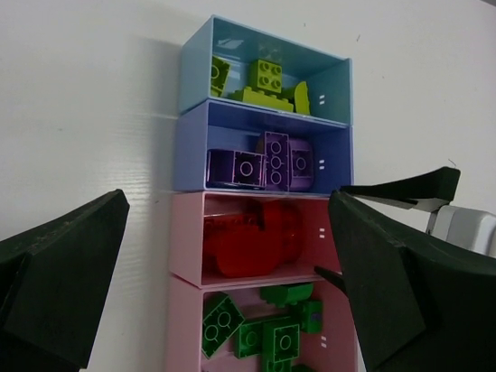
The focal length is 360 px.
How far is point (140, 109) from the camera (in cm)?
32.8
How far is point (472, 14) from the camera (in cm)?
69.9
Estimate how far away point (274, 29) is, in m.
0.425
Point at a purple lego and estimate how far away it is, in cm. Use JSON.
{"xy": [229, 168], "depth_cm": 32.3}
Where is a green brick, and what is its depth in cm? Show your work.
Pixel: (266, 74)
Endpoints: (248, 76), (281, 76)
Size in pixels = 281 - 248 = 33 px
True size: about 3.7 cm
Depth = focal length * true size / size in pixels = 360 * 3.7 / 33 = 40.4 cm
